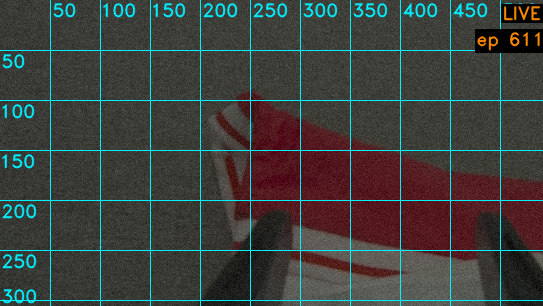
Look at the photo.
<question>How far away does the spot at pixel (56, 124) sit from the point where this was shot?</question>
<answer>Depth: 215 mm.</answer>
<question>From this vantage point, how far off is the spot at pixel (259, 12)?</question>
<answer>It's roughly 285 mm from the lens.</answer>
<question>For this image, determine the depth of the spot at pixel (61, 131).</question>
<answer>Roughly 213 mm.</answer>
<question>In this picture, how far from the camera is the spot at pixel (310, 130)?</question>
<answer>Around 188 mm.</answer>
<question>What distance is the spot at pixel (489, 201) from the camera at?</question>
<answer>It's roughly 208 mm from the lens.</answer>
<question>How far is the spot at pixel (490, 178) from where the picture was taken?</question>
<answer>217 mm or so.</answer>
